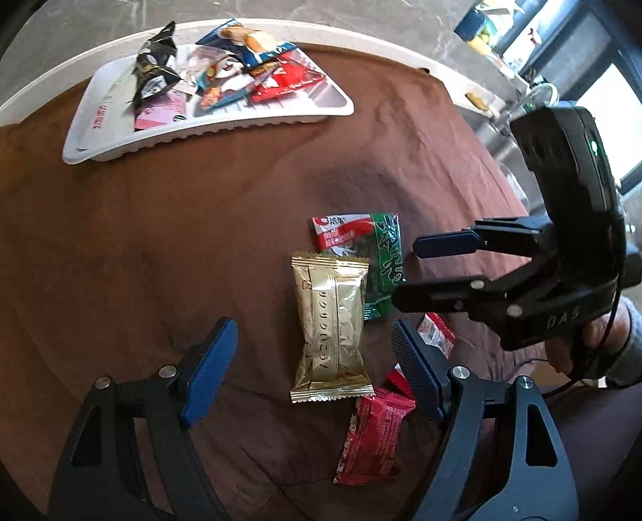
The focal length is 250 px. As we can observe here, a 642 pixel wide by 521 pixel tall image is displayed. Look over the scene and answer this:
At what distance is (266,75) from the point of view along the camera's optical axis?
0.182m

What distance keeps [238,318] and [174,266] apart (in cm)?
5.3

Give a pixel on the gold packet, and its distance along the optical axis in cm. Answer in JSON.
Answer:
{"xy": [330, 328], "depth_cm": 14.2}

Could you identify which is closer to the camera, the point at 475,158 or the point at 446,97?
the point at 475,158

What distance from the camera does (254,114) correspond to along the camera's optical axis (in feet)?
0.559

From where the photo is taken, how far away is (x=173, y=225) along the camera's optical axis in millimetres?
149

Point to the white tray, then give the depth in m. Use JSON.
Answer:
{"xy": [209, 124], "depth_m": 0.158}

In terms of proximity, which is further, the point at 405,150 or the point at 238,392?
the point at 405,150

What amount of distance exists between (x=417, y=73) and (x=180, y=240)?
1.868ft

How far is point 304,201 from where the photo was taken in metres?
0.187

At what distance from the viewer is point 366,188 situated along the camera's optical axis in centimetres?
21.2

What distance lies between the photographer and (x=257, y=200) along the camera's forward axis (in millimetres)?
175

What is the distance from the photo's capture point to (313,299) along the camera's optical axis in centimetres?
14.4

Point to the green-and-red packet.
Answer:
(369, 256)

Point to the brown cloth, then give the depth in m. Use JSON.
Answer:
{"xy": [168, 224], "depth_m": 0.148}

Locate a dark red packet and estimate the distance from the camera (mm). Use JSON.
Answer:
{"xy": [375, 432], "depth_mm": 131}

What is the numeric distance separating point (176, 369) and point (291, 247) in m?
0.114

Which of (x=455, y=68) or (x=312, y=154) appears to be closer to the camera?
(x=312, y=154)

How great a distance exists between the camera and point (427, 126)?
0.304 m

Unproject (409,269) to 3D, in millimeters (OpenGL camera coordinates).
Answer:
(80, -12, -195)

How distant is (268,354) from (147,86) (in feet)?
0.740

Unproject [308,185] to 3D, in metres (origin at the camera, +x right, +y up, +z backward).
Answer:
(-0.004, 0.056, -0.194)
